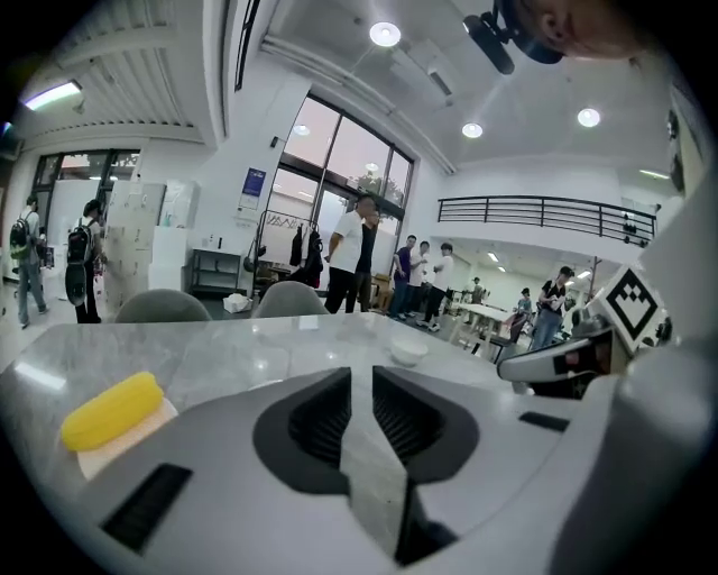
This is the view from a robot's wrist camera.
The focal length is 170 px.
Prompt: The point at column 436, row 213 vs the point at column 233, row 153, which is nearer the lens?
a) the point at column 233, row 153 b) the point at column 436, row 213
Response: a)

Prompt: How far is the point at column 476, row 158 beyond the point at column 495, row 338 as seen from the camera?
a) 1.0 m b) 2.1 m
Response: b)

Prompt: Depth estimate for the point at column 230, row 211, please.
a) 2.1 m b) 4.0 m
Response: a)

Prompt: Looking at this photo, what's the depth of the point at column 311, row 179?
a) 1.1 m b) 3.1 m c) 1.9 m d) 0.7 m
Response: b)

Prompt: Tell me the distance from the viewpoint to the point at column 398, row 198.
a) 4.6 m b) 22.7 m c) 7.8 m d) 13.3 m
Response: a)

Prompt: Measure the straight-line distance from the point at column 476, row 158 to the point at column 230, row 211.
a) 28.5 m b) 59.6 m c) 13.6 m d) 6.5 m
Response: d)

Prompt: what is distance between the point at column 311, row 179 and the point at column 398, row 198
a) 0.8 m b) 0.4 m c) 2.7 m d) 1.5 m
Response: c)

